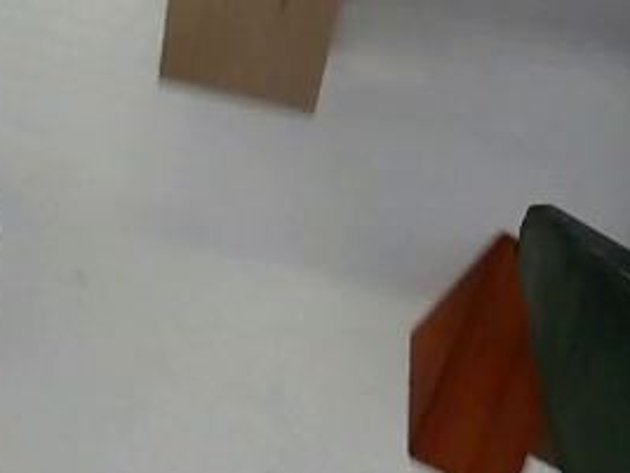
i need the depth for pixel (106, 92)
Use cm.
approx. 22 cm
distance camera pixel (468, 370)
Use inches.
approx. 9 in
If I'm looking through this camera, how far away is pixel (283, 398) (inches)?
approx. 11 in
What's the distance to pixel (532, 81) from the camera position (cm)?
approx. 21 cm
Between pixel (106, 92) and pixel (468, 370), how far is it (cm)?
approx. 11 cm
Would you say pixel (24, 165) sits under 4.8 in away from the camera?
no
